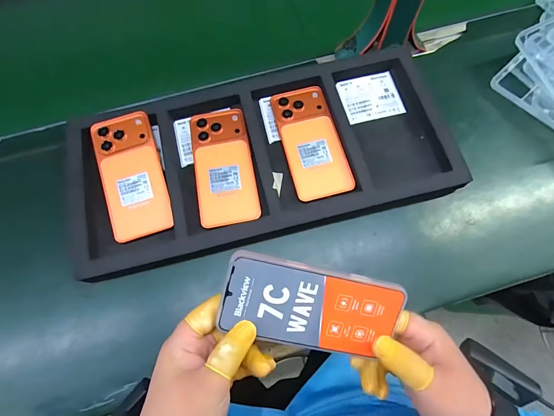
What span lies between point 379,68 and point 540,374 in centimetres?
112.2

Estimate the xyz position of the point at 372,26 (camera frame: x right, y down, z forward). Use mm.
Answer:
(136, -258, 446)

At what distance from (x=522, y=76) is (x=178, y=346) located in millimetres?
567

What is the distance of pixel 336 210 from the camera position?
15.15 inches

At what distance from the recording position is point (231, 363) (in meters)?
0.259

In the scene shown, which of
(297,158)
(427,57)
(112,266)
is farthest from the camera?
(427,57)

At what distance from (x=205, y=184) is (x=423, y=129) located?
30.5cm

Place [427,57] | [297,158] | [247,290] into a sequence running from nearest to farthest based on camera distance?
[247,290] < [297,158] < [427,57]

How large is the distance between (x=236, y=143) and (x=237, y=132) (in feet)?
0.055

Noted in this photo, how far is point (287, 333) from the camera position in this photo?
0.286 metres

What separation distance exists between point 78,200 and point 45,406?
0.232 metres

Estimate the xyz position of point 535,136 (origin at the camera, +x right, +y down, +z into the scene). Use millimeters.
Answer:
(370, -102, 447)

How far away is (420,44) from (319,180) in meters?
0.294

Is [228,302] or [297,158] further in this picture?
[297,158]

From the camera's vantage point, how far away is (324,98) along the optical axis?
43.8cm

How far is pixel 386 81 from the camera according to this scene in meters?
0.456

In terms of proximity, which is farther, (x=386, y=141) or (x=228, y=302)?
(x=386, y=141)

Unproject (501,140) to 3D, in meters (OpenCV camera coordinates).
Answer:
(0.313, -0.095, 0.436)

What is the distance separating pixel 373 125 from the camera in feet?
1.426

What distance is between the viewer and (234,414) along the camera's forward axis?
0.424 m

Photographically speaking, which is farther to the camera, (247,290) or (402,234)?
(402,234)

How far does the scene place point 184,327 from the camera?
0.918ft

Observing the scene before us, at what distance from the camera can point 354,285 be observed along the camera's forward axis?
0.281 metres
